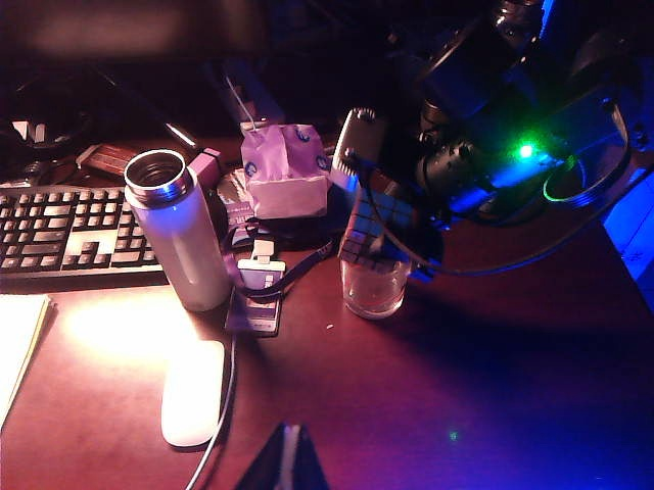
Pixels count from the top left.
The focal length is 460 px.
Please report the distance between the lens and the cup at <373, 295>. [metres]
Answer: That's 0.510 m.
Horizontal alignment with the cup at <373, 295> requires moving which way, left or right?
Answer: Right!
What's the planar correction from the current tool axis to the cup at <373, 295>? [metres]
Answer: Go 0.047 m to the right and 0.215 m down.
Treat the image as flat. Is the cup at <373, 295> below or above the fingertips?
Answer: In the image, the cup at <373, 295> is above the fingertips.
